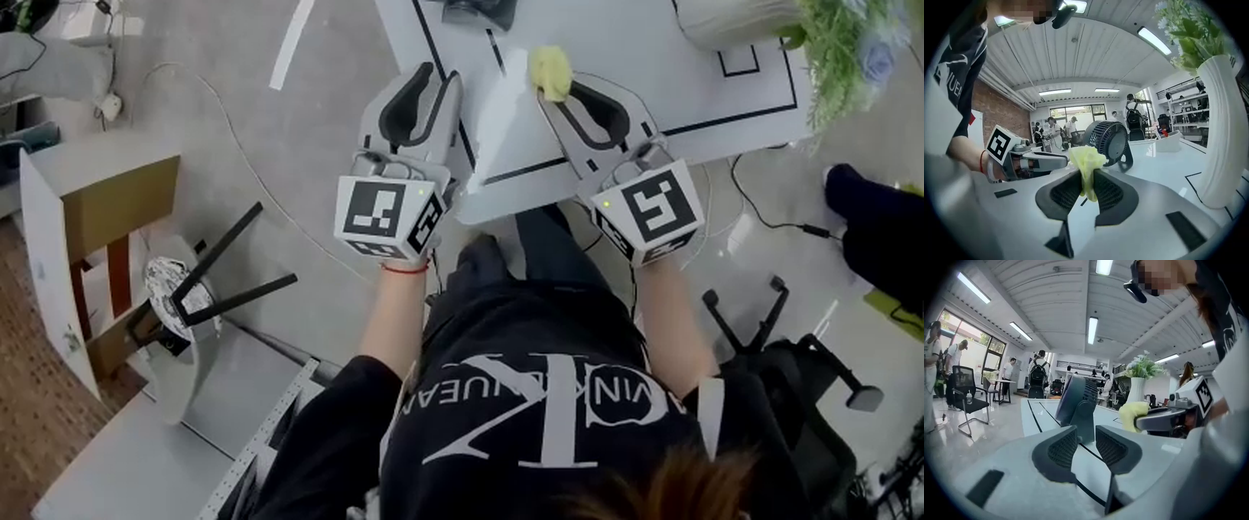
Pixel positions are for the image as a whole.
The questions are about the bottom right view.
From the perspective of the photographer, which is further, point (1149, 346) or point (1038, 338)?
point (1038, 338)

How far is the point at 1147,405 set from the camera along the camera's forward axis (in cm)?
12.6

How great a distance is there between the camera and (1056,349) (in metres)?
3.85

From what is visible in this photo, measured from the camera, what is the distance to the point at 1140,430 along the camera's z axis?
117mm

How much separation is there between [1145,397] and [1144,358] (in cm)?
596.4

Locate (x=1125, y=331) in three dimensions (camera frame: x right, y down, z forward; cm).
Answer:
(124.2, -183.5, 198.0)

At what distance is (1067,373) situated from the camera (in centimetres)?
341.6

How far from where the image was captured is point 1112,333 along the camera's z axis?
2248 millimetres

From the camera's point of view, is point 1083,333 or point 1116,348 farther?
point 1116,348

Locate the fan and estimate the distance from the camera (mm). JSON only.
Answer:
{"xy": [1079, 400], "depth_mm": 166}

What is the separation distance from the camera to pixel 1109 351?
3609 millimetres

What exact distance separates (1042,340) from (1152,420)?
409.6cm

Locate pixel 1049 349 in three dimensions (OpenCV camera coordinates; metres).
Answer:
(-2.047, -2.094, 3.787)

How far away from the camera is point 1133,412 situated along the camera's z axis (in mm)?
132

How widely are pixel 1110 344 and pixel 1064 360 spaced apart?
10.443 ft

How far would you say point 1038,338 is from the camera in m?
2.68

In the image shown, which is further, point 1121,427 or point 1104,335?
point 1104,335

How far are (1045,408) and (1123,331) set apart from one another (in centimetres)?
291.9
